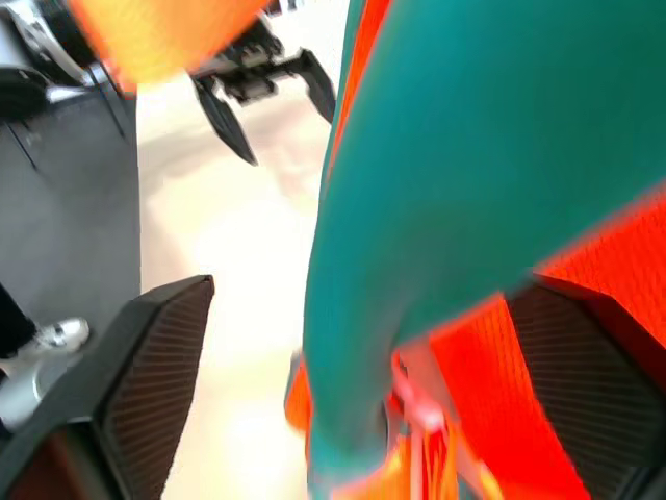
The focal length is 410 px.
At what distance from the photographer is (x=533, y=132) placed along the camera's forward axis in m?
0.071

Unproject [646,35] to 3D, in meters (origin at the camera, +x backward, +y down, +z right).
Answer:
(-0.063, -0.033, 0.049)

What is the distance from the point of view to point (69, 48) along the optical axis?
0.293 metres

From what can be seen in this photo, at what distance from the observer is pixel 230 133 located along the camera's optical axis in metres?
0.289

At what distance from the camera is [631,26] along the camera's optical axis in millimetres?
63

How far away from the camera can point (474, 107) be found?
0.074 metres

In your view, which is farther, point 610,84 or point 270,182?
point 270,182

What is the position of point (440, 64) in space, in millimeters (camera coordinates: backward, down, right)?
(-69, -31, 19)

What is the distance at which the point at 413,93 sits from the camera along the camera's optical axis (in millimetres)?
77

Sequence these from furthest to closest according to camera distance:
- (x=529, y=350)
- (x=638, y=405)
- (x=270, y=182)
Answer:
(x=270, y=182) → (x=529, y=350) → (x=638, y=405)

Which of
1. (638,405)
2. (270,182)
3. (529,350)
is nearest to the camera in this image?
(638,405)

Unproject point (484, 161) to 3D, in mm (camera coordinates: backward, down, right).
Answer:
(-77, -16, 29)

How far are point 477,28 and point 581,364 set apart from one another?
6.0 cm

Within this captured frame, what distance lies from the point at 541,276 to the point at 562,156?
0.027m

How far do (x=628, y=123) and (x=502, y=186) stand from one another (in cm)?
2.2

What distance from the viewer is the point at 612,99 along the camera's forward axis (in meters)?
0.067

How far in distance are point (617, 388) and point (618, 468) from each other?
0.039 ft

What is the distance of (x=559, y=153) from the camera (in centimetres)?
7.2

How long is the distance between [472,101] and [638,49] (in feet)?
0.083

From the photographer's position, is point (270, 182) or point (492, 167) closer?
point (492, 167)

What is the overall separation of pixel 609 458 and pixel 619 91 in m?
0.060

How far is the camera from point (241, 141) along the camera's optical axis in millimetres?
293
